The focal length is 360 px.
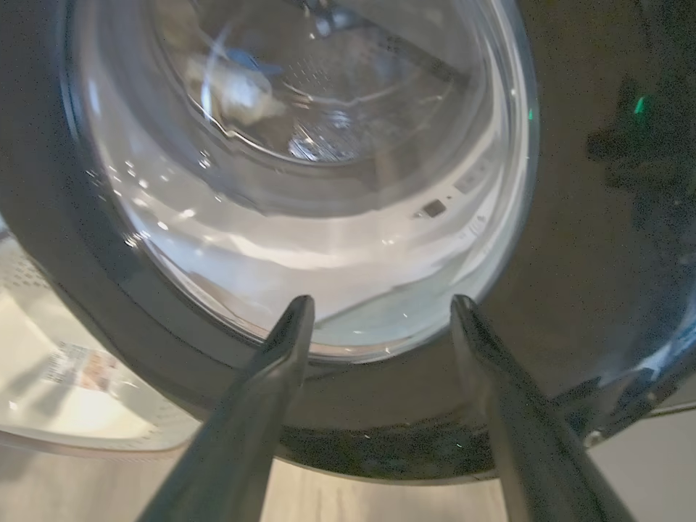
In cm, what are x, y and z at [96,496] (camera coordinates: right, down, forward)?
(-32.4, 30.4, 47.8)

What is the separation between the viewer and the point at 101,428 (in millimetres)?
506

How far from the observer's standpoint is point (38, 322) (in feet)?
1.657

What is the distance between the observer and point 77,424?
1.608 feet

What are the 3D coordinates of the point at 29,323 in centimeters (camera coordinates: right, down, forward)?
(-42.5, 8.4, 49.9)

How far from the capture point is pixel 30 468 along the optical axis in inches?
17.49

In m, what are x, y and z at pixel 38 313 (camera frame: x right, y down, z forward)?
(-0.421, 0.072, 0.510)

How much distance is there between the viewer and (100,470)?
0.492 meters

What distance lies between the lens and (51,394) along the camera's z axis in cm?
48.4

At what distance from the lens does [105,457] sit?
1.612 ft

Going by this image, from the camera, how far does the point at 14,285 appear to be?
0.479 m

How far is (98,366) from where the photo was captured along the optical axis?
1.753 feet
